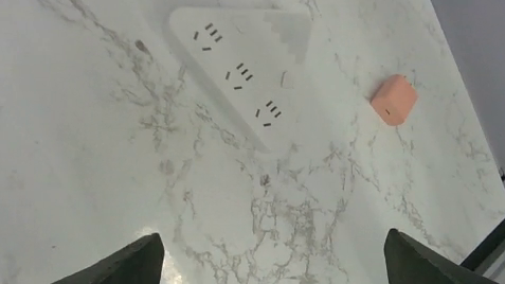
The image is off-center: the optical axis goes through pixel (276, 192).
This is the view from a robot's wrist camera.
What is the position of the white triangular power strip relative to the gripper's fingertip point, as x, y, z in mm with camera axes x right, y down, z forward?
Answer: -31, -128, 217
